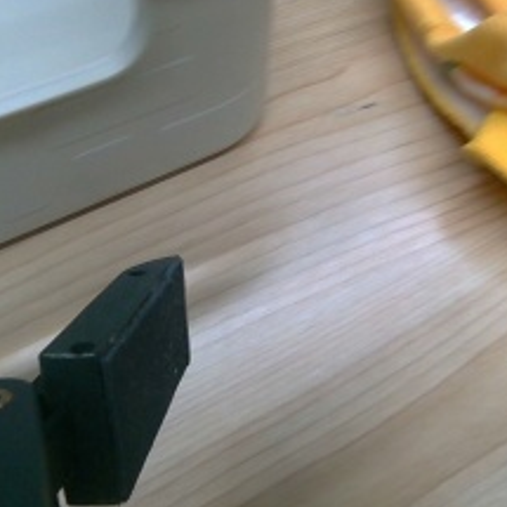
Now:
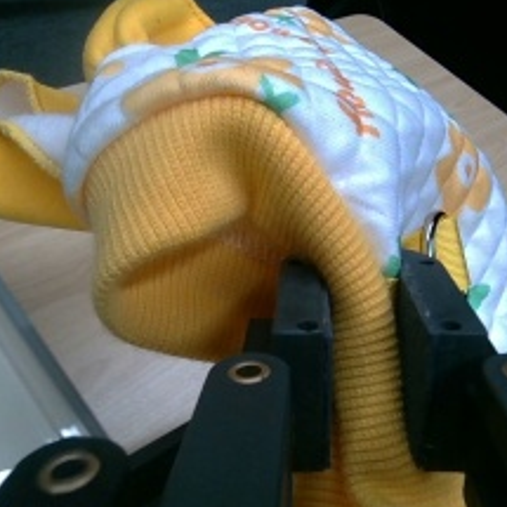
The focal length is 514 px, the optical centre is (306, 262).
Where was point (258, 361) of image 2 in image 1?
on the gripper
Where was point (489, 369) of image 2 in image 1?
on the gripper
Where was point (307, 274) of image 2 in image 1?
moved
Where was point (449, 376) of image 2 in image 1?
on the gripper
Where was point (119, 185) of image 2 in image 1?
out of view
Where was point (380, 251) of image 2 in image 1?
out of view
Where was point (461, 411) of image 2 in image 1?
on the gripper
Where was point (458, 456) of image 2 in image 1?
on the gripper
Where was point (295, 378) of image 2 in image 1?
on the gripper
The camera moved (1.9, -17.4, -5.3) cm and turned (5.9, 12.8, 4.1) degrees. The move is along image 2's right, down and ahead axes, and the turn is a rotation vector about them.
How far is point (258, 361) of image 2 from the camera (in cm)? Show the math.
In image 1: it moves with the camera, so can't triangulate
Depth: about 7.3 cm
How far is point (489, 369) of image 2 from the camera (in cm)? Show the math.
In image 1: it moves with the camera, so can't triangulate
Depth: about 7.2 cm
